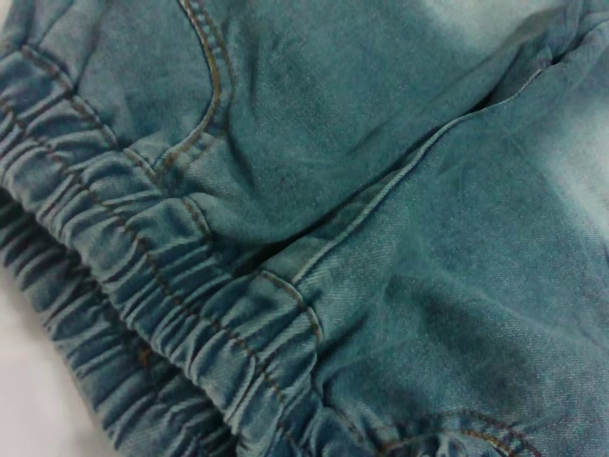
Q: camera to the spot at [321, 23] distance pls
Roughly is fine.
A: around 27cm
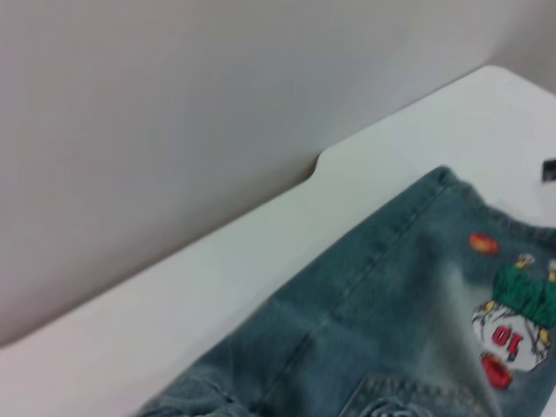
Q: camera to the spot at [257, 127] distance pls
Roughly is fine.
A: around 46cm
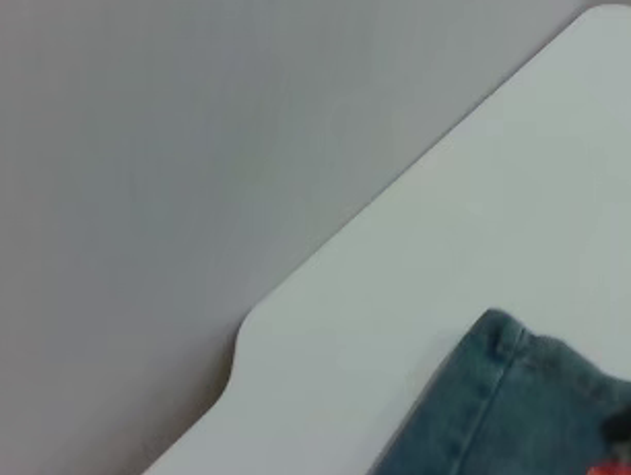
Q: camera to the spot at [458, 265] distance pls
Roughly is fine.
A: around 63cm
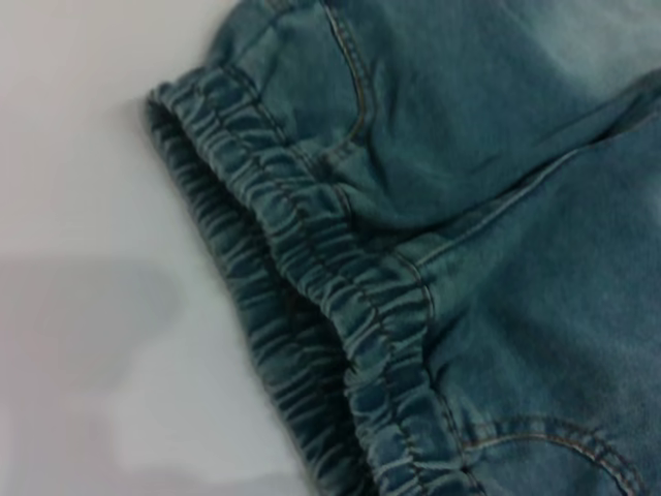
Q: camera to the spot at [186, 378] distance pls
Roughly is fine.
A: around 24cm
